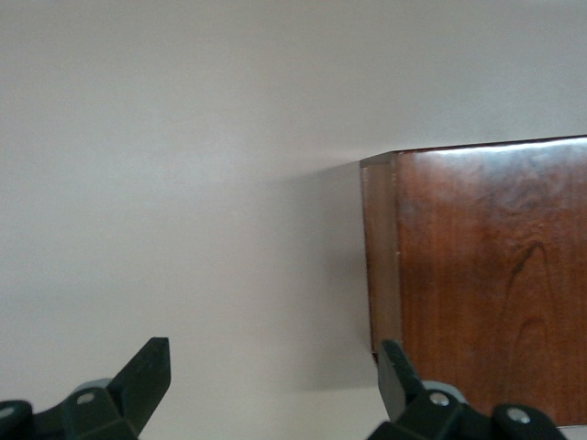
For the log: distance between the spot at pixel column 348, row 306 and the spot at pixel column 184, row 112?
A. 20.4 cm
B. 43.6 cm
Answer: B. 43.6 cm
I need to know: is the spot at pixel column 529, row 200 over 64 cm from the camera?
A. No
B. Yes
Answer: A. No
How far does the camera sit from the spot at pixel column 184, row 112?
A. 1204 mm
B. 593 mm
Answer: B. 593 mm
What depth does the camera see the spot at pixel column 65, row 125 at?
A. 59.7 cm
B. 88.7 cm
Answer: A. 59.7 cm
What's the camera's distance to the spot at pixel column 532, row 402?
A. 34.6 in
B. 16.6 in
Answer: B. 16.6 in
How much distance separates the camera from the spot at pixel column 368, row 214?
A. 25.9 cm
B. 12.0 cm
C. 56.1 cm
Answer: C. 56.1 cm
